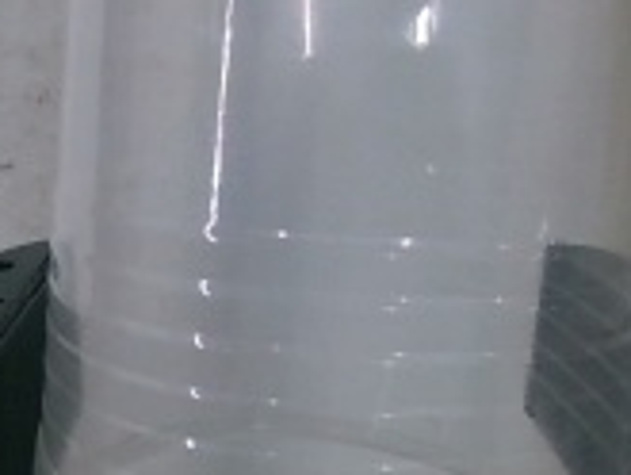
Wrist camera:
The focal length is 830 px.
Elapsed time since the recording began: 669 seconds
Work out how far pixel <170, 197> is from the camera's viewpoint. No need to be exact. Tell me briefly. It's about 0.09 m away.
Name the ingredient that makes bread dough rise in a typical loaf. Yeast
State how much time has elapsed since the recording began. 669 seconds have elapsed since the recording began.
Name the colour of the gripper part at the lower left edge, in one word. Black
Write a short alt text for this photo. A close-up of a translucent ridged plastic container between two dark gripper fingers.
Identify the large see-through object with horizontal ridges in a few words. A clear plastic cup or container
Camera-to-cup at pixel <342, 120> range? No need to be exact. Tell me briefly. Roughly 0.09 m.
